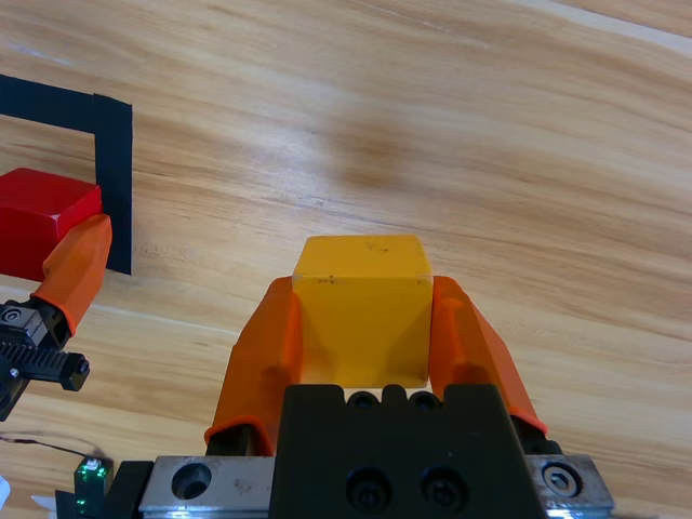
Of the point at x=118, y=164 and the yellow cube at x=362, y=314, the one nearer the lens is the yellow cube at x=362, y=314.
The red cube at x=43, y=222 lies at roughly 0.19 m from the camera.
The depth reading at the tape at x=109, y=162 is 0.23 m.
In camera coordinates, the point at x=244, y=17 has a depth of 0.20 m.
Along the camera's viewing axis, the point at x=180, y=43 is 0.20 m out.
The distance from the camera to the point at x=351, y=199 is 0.24 m.
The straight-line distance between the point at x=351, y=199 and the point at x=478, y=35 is 0.10 m.
